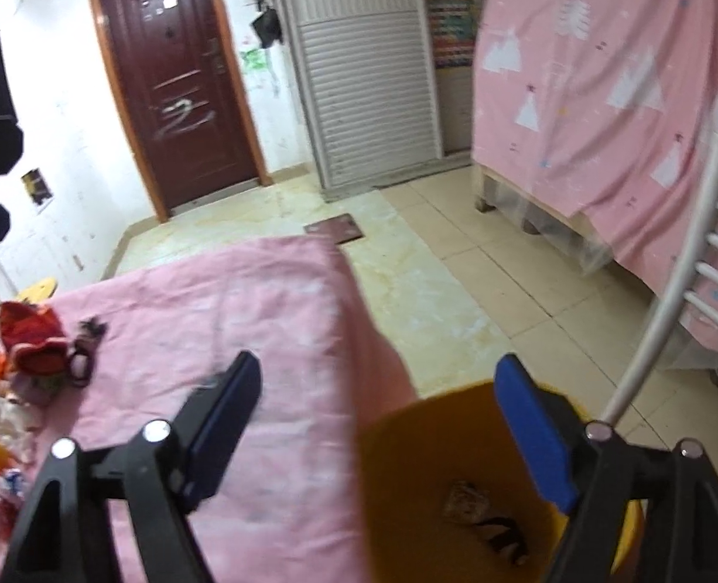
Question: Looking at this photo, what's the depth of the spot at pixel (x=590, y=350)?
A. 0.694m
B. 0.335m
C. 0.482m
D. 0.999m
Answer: D

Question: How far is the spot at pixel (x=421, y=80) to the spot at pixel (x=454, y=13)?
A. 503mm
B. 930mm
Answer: A

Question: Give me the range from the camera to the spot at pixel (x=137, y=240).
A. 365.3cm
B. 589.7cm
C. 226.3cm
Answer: C

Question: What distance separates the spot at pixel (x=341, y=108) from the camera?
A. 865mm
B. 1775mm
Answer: B

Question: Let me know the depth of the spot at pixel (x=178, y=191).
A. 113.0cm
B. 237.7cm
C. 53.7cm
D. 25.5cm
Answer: B

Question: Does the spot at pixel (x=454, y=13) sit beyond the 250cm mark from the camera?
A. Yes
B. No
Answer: B

